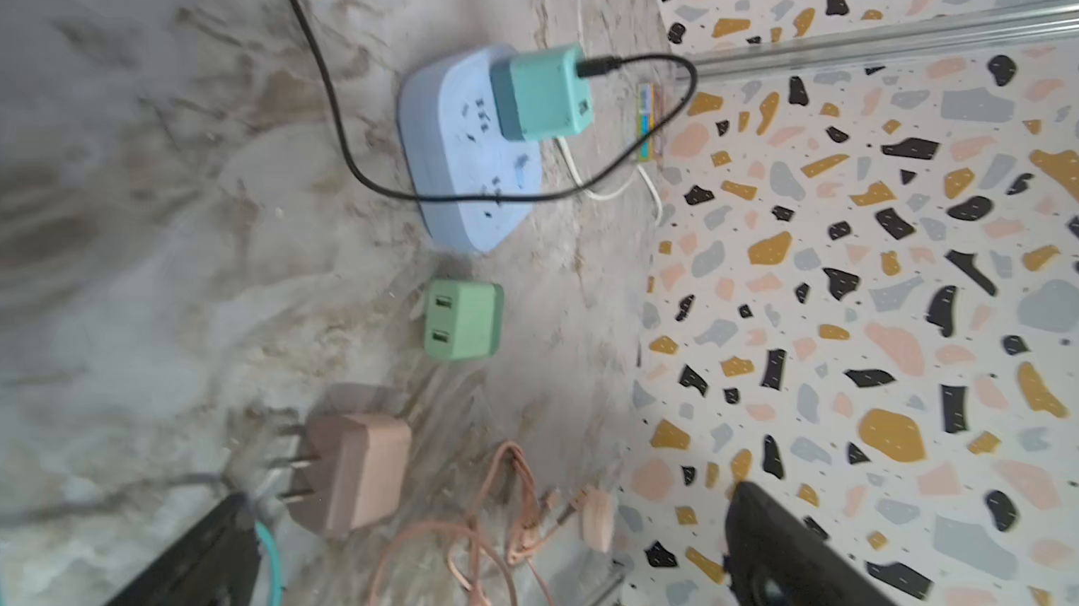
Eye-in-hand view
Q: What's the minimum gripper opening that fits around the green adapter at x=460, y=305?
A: 4.6 centimetres.
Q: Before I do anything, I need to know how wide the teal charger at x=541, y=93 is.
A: 5.0 centimetres.
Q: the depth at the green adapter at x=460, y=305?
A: 25.9 centimetres.
